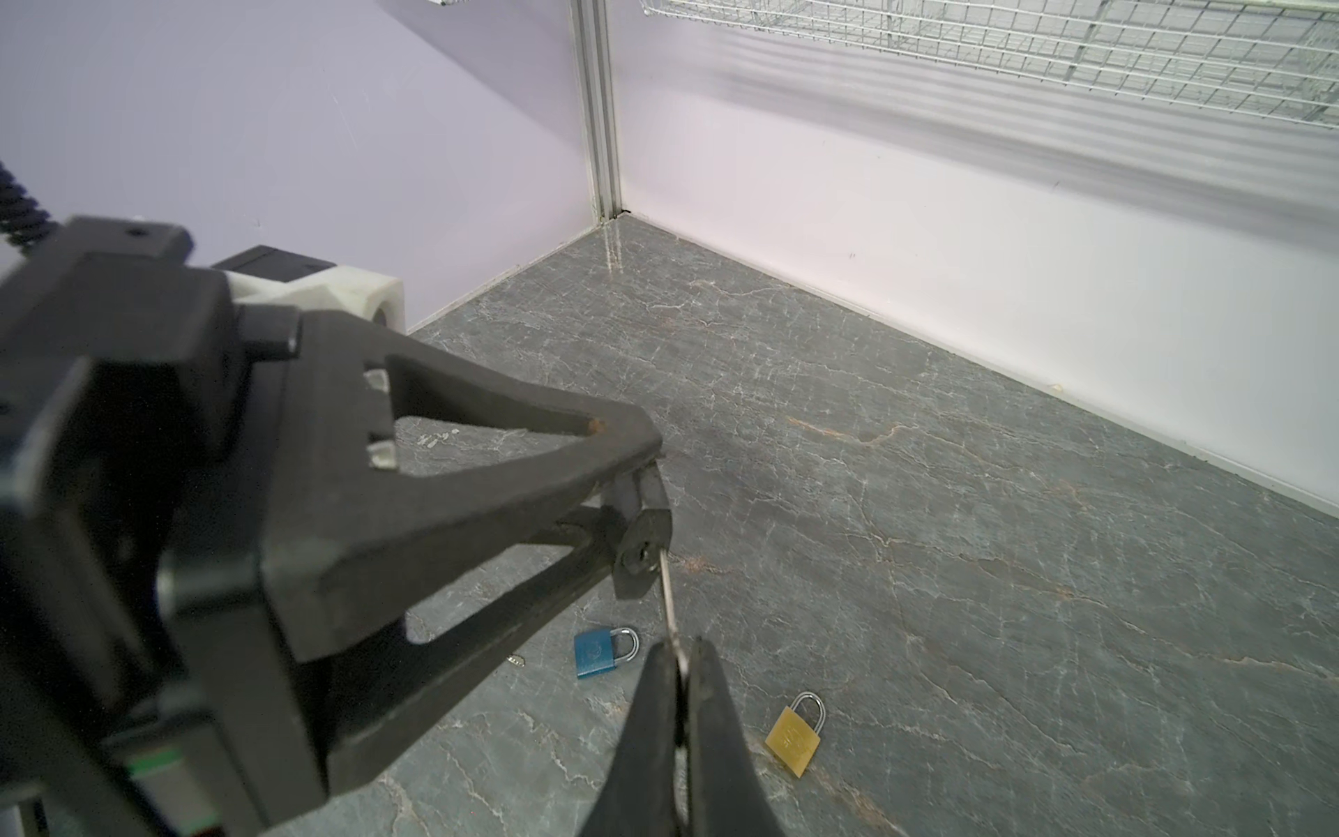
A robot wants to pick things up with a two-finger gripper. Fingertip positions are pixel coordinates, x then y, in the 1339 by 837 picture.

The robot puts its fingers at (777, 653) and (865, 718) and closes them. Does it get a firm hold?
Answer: No

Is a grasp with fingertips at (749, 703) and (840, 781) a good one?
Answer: Yes

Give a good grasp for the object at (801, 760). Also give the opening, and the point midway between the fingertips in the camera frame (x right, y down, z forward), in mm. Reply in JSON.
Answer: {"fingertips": [[768, 699], [833, 764]], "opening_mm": 46, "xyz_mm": [75, 187, 286]}

